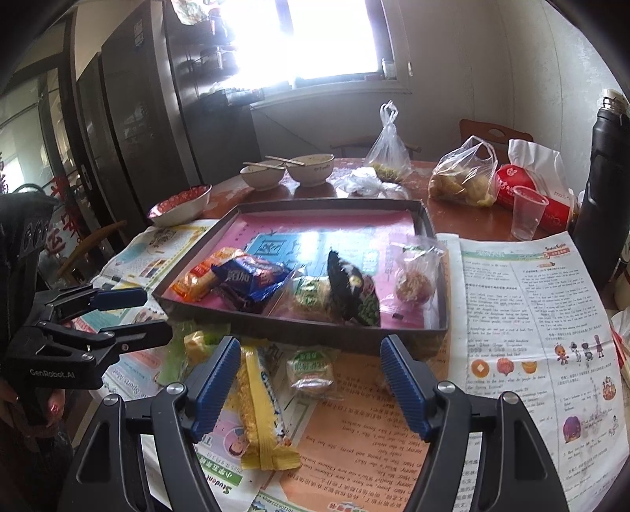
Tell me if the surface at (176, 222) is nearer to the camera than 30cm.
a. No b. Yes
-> a
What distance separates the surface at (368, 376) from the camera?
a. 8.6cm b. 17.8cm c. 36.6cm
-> b
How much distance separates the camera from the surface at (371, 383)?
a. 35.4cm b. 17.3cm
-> b
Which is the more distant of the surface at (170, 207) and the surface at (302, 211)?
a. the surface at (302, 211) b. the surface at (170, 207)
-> b
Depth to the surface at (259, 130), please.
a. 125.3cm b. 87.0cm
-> a
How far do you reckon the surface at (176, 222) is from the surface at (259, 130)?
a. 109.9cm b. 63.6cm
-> a
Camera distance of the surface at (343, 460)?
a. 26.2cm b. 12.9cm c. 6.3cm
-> b
